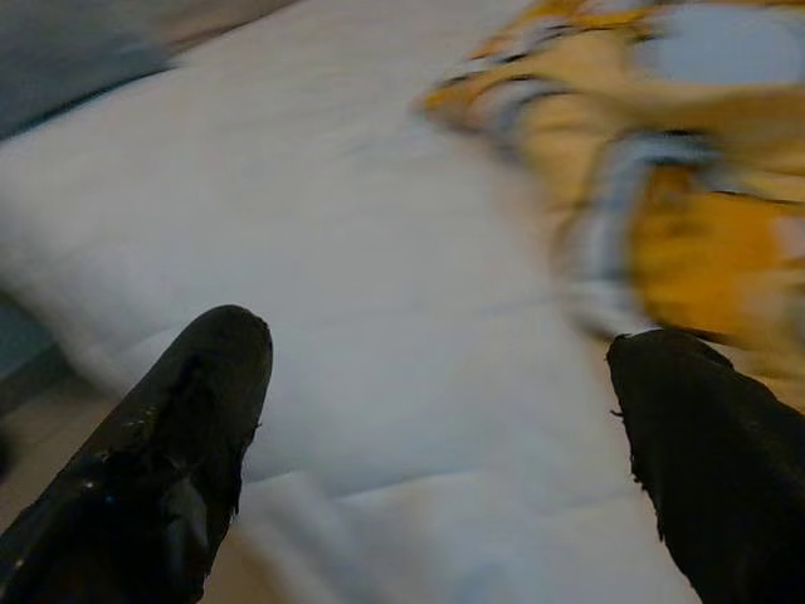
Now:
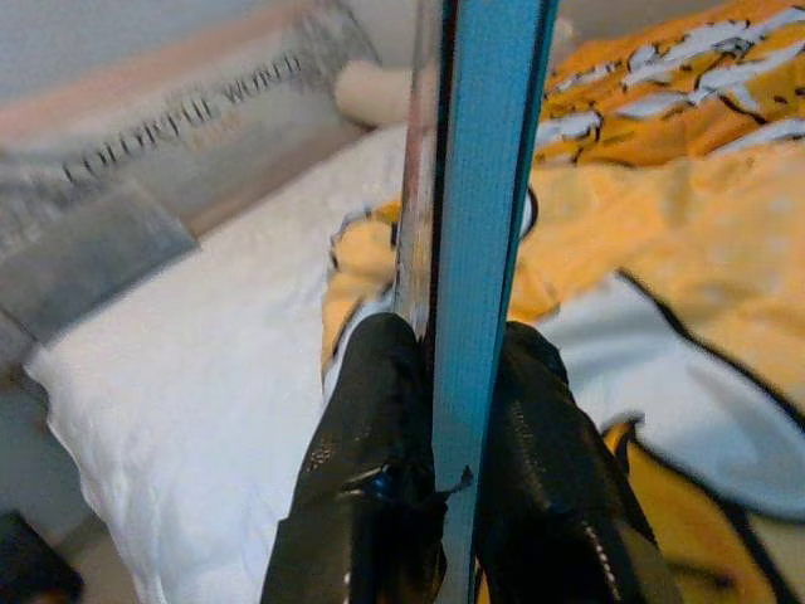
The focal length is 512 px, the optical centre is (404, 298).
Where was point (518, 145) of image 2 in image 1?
moved
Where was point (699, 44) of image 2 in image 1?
out of view
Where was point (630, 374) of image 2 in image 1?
out of view
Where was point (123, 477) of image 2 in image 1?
hidden
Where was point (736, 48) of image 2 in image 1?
out of view
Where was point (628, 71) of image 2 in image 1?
out of view
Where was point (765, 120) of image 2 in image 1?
out of view
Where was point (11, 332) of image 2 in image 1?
out of view
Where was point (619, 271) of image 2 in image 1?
out of view
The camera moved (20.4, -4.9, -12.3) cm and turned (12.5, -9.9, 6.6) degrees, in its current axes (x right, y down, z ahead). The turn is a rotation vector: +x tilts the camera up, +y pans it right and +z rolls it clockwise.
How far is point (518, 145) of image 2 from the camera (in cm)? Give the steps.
Same point in image 1: it moved, so can't triangulate
Depth: about 6.1 cm
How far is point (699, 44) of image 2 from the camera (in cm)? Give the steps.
Same point in image 1: out of view, so can't triangulate
Depth: about 80.1 cm
